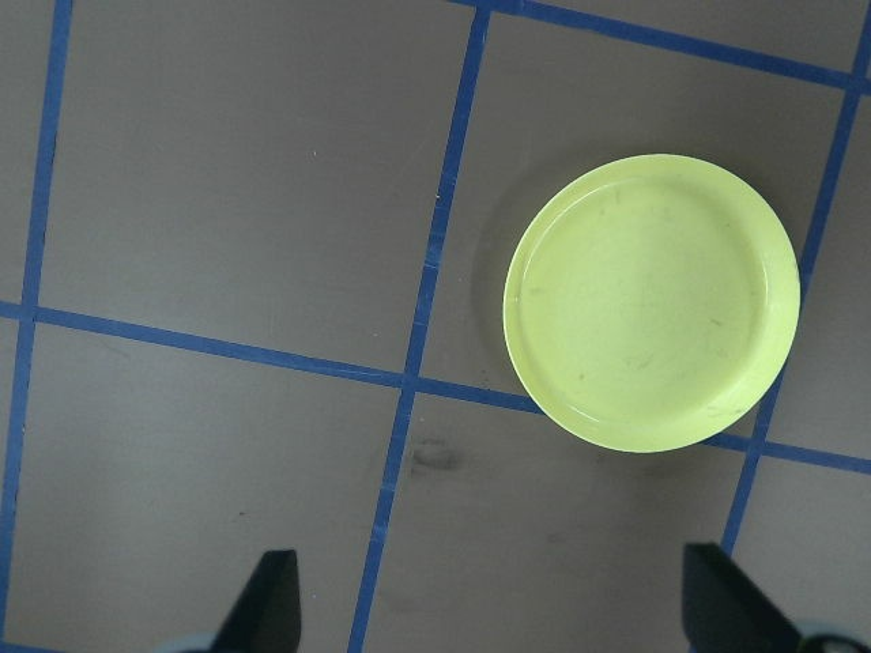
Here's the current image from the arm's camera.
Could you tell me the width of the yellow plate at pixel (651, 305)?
18.5 centimeters
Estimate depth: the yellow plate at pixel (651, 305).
40.3 centimeters
